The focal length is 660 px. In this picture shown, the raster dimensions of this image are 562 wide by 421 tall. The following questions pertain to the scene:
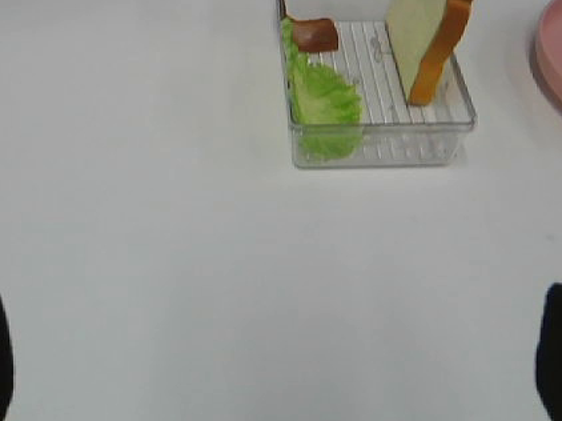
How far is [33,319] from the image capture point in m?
0.409

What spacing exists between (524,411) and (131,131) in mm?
329

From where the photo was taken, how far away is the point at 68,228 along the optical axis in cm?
44.8

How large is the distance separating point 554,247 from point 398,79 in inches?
7.38

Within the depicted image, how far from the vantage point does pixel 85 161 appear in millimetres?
482

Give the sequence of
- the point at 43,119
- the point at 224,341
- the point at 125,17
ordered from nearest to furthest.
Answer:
the point at 224,341, the point at 43,119, the point at 125,17

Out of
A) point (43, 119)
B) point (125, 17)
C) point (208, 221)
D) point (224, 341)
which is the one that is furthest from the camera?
point (125, 17)

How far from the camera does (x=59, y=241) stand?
441 millimetres

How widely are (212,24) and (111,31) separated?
8.9 cm

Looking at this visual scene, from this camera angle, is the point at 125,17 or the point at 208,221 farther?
the point at 125,17

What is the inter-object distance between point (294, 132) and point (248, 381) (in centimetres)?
16.8

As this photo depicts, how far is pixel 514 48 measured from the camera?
0.586 m

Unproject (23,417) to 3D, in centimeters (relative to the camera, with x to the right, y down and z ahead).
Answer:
(-14.3, 11.4, 37.5)

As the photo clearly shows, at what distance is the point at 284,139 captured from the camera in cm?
50.7

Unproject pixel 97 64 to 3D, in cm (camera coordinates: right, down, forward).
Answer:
(-15.4, -12.2, 54.4)

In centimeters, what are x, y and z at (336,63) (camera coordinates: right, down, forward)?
(4.8, -12.7, 56.1)

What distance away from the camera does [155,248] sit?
442 millimetres

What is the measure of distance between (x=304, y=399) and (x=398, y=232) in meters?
0.136

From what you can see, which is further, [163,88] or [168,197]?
[163,88]

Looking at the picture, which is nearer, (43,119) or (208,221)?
(208,221)

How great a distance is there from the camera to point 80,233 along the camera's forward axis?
44.6cm

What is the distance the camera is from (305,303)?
16.72 inches

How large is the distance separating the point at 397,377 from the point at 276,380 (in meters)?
0.072
